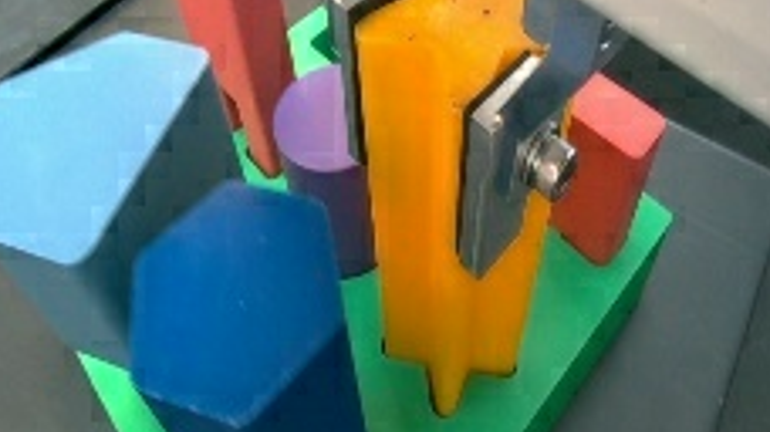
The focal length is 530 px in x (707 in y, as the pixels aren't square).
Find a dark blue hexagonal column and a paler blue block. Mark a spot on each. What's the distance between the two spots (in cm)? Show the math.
Dark blue hexagonal column: pixel (275, 379), depth: about 10.4 cm
Paler blue block: pixel (103, 143), depth: about 14.1 cm
Difference in the image plane: about 7.0 cm
Depth difference = 14.1 - 10.4 = 3.7 cm
Distance = sqrt(difference in the image plane^2 + depth difference^2) = sqrt(7.0^2 + 3.7^2) = 7.9 cm
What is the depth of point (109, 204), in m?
0.131
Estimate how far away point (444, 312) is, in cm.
17.5
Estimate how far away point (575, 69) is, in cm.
10.9
